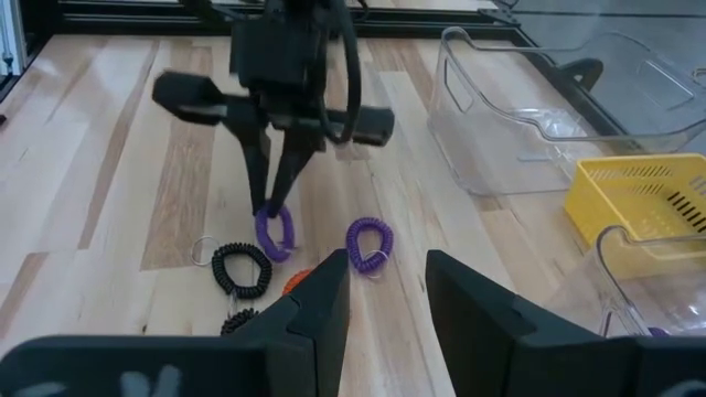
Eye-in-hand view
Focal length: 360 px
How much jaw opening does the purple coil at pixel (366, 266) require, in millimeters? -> about 40 mm
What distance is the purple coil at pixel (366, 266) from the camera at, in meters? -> about 0.301 m
